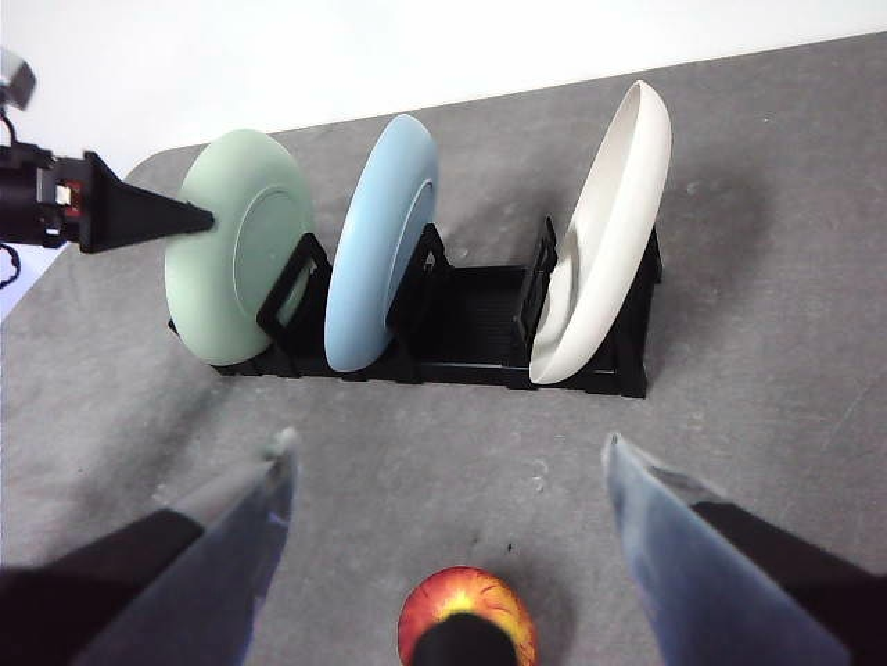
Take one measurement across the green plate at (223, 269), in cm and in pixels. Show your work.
Actual span ~ 18.3 cm
Edges: (192, 352), (272, 140)
Span in the image = sqrt((272 - 192)**2 + (352 - 140)**2) = 227 px
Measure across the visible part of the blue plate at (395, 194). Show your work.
Actual span ~ 18.2 cm
Edges: (336, 369), (421, 125)
Span in the image = sqrt((421 - 336)**2 + (369 - 125)**2) = 258 px
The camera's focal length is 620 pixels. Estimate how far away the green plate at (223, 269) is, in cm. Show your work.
Depth = focal length * actual span / span in the image = 620 * 18.3 / 227 = 50.0 cm
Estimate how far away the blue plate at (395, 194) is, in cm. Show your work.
Depth = focal length * actual span / span in the image = 620 * 18.2 / 258 = 43.7 cm
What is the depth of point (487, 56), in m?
0.726
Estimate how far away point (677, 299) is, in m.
0.477
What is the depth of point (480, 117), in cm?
74.0
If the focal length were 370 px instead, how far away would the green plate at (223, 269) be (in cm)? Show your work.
Depth = focal length * actual span / span in the image = 370 * 18.3 / 227 = 29.8 cm
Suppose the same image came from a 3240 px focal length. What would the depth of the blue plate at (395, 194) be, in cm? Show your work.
Depth = focal length * actual span / span in the image = 3240 * 18.2 / 258 = 228.6 cm
